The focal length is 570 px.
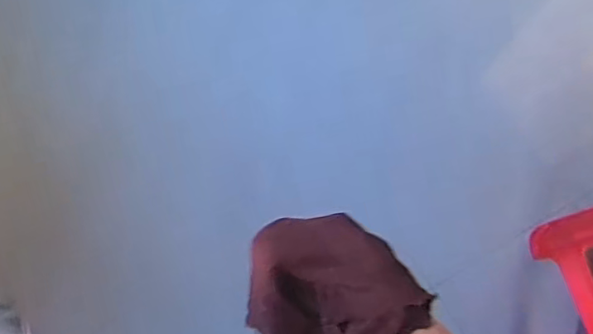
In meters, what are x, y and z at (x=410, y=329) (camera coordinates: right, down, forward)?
(0.094, 0.138, 0.498)

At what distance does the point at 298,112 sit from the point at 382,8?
52.2 cm

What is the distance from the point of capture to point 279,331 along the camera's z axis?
532 mm

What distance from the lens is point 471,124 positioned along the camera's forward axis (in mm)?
2255

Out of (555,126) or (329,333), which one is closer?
(329,333)

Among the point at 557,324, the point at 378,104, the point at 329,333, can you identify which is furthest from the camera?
the point at 378,104

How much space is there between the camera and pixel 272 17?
7.705 feet

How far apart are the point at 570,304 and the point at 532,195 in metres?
0.727

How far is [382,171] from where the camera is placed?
8.181 feet

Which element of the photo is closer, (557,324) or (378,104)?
(557,324)

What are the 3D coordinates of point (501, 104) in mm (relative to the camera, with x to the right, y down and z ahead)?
(720, -223, 2188)

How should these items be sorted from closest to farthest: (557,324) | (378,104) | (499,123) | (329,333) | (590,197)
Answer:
(329,333)
(557,324)
(590,197)
(499,123)
(378,104)

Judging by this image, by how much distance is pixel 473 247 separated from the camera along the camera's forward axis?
2.329 m

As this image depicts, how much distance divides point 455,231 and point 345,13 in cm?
96.6

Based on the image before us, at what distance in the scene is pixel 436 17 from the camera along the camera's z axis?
2.254 meters

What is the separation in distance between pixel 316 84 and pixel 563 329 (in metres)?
1.331

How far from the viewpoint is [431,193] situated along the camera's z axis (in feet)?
7.900

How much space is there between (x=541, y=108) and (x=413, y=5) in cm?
59.0

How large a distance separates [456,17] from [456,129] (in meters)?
0.413

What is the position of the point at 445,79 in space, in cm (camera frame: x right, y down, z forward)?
(55.4, -33.1, 228.8)

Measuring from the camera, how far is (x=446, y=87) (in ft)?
7.511

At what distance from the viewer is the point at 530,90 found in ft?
6.929

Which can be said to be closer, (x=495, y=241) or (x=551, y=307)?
(x=551, y=307)
